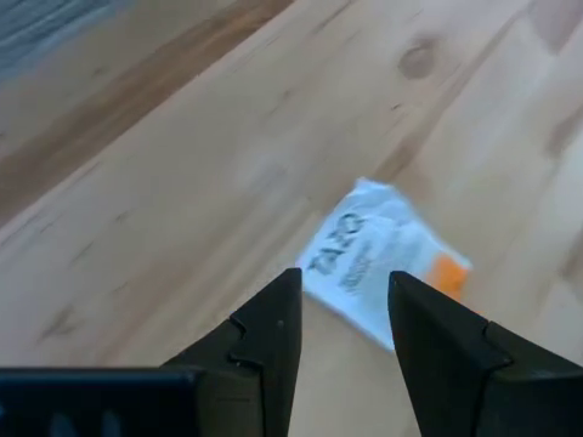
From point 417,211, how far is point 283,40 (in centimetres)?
11.0

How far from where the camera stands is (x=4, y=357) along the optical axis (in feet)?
0.458

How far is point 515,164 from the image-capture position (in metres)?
0.236

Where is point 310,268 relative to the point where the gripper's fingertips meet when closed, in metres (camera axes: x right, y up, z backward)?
(-0.009, -0.003, -0.071)

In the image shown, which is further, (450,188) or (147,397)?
(450,188)

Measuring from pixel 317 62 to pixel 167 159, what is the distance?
0.090 meters

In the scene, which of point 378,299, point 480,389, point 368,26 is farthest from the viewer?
point 368,26

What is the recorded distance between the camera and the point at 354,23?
20.8 centimetres

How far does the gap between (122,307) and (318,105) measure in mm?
126

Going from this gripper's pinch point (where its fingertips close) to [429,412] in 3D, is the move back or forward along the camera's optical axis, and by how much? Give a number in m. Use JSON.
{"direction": "back", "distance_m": 0.030}

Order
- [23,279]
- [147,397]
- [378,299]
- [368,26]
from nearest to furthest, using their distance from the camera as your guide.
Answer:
1. [147,397]
2. [23,279]
3. [378,299]
4. [368,26]

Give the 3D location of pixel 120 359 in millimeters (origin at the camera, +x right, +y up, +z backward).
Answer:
(-64, -53, -151)

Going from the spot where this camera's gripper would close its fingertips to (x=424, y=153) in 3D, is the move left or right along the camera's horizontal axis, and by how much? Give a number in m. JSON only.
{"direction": "right", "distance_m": 0.056}

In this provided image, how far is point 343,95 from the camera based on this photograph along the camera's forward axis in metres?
0.200

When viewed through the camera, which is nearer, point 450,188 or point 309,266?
point 309,266

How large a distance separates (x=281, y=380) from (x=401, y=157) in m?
0.161

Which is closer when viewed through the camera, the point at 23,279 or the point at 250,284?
the point at 23,279

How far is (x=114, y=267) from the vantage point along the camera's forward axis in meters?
0.155

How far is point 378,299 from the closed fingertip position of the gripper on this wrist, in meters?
0.084

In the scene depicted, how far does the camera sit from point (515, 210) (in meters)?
0.230

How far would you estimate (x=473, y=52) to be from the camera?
0.236 m

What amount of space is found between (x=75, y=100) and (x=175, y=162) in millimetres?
43

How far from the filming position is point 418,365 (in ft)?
0.274

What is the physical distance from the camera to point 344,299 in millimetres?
182

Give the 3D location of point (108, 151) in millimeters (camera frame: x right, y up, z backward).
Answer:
(-72, 27, -160)

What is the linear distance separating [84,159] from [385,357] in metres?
0.158

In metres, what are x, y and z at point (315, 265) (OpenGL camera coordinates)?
(0.011, -0.021, -0.181)
